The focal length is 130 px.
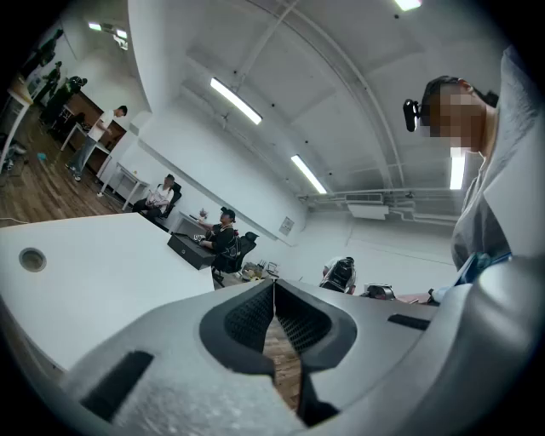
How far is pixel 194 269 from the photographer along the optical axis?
0.527m

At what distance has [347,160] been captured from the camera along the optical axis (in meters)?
2.332

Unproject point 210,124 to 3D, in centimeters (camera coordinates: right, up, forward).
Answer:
(-156.3, 233.2, 264.5)

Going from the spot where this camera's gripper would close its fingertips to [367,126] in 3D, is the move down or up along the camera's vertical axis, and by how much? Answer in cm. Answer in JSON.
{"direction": "up", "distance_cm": 141.8}

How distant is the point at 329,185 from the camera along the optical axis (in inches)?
128.20

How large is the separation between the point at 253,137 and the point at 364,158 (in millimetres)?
2553

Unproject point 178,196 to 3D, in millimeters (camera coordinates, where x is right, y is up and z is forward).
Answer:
(-2095, 470, 2469)

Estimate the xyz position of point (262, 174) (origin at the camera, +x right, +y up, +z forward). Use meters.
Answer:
(-0.289, 1.188, 3.491)

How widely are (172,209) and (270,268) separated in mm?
2984

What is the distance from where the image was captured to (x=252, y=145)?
2.893 metres

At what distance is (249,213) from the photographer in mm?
3389

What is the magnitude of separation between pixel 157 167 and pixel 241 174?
6.615ft

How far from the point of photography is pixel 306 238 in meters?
3.952

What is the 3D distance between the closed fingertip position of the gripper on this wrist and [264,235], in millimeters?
3641

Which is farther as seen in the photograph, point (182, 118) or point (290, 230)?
point (290, 230)

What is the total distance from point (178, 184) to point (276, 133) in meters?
2.486

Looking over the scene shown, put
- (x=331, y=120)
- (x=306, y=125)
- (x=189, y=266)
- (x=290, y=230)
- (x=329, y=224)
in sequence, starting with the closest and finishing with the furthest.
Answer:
(x=189, y=266) < (x=331, y=120) < (x=306, y=125) < (x=329, y=224) < (x=290, y=230)

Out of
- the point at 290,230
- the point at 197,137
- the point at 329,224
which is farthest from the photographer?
the point at 290,230

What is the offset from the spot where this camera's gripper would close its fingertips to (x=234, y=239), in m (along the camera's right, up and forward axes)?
(-0.582, -0.280, 1.757)

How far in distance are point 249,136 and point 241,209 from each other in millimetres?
1874

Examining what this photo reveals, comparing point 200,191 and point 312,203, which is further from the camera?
point 312,203

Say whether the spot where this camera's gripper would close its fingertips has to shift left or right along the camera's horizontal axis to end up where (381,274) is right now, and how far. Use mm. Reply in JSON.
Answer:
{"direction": "right", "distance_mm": 2148}

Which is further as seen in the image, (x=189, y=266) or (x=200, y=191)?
(x=200, y=191)

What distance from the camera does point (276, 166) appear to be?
10.975 ft

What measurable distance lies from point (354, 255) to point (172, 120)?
17.498ft

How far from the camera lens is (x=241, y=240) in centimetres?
203.6

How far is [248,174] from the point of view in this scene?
3289 millimetres
